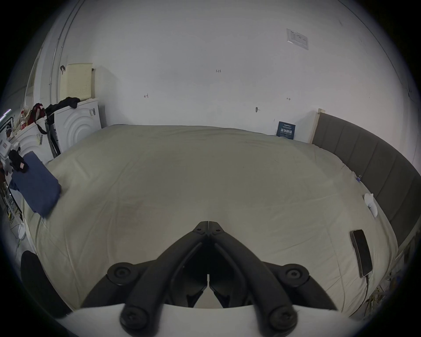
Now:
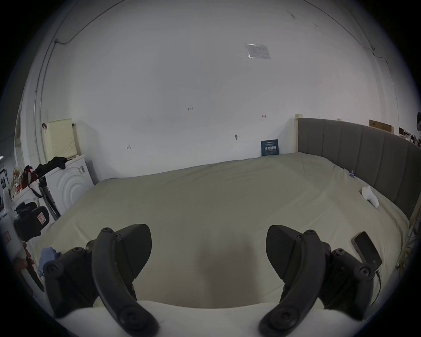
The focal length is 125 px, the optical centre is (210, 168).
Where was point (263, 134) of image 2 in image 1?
[283, 116]
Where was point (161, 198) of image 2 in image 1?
[170, 143]
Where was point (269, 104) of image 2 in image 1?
[295, 90]
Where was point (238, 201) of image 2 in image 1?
[249, 160]
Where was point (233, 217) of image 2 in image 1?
[241, 172]
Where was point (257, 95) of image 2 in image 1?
[287, 77]
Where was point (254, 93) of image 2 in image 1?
[284, 74]
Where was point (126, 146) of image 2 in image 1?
[143, 94]
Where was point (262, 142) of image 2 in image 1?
[280, 123]
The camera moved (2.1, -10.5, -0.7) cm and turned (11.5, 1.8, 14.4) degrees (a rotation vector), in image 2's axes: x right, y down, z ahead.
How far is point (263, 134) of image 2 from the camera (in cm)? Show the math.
In image 1: (283, 116)
Lens distortion: too large to triangulate
Depth ≈ 101.2 cm
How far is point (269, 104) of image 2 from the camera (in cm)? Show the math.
In image 1: (295, 90)
Lens distortion: too large to triangulate
Depth ≈ 91.9 cm
